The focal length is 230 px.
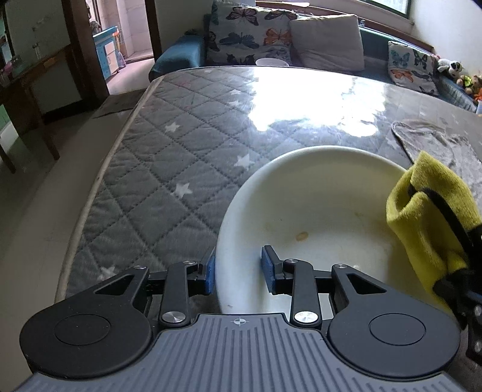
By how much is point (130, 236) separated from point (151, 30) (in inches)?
75.60

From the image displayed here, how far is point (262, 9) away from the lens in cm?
112.8

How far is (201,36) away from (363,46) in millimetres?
1299

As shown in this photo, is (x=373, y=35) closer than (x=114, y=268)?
No

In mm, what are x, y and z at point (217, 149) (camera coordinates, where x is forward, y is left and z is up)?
(268, 26, 60)

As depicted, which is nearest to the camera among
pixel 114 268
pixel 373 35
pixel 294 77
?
pixel 114 268

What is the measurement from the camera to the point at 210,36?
1257 millimetres

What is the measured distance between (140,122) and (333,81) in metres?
0.410

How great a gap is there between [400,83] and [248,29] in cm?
128.3

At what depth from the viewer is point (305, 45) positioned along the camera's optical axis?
129.6 centimetres

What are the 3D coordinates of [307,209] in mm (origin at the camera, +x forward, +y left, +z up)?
(186, -58, -8)

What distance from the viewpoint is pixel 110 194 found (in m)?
0.227

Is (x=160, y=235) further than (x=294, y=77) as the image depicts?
No

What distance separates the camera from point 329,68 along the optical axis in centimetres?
134.6

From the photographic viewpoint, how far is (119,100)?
5.894ft

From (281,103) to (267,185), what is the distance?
0.746ft

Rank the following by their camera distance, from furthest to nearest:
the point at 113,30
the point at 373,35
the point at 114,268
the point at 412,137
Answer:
the point at 113,30 > the point at 373,35 > the point at 412,137 > the point at 114,268

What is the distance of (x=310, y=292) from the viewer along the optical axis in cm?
7.5

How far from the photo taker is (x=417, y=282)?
0.141m

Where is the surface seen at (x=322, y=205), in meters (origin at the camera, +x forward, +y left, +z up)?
(0.190, -0.074, -0.006)

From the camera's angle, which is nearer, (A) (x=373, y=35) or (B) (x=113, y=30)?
(A) (x=373, y=35)

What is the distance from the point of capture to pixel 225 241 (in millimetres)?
140

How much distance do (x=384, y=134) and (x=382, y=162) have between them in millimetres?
171
